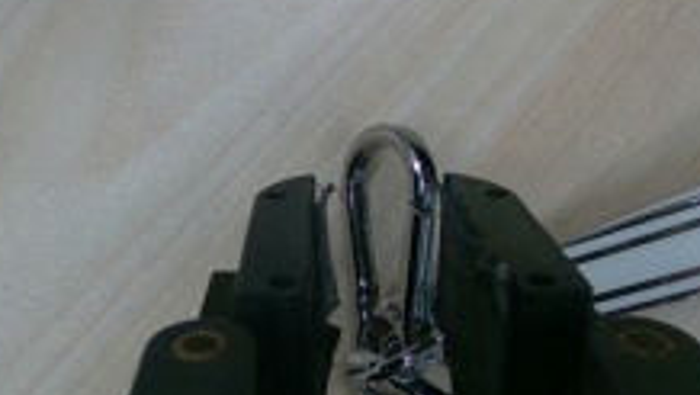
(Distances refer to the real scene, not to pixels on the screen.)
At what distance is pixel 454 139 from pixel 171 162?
0.053m

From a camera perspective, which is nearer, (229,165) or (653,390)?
(653,390)

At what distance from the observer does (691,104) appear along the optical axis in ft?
0.436

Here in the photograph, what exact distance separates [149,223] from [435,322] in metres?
0.058

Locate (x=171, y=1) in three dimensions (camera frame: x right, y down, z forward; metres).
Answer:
(-0.033, -0.037, 0.128)

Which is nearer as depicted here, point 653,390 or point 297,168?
point 653,390

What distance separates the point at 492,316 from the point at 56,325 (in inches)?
3.35

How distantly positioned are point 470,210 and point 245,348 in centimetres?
3.5

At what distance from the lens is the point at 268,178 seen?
0.129 metres

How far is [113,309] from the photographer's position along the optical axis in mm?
126

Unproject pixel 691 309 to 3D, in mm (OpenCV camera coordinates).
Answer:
(64, 21, 132)

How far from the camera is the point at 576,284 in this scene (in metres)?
0.073

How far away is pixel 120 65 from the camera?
128 millimetres

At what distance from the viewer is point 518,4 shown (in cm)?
13.1

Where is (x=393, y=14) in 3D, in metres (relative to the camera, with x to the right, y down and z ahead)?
(0.008, -0.034, 0.130)

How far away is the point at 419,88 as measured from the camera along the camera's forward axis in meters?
0.130

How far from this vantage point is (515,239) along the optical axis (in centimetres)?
8.2

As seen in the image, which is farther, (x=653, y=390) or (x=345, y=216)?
(x=345, y=216)

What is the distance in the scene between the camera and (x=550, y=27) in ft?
0.432

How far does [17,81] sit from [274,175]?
0.051 metres

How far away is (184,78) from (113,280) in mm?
39
